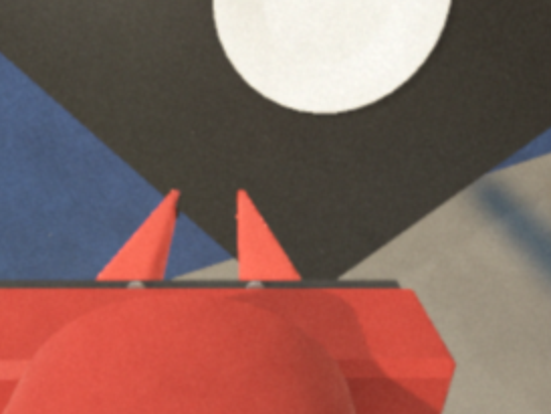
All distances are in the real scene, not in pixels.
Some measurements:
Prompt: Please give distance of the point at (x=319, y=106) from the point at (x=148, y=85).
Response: Roughly 16.2cm

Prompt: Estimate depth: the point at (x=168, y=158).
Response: Roughly 40.1cm

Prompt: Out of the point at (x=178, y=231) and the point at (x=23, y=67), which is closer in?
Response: The point at (x=23, y=67)

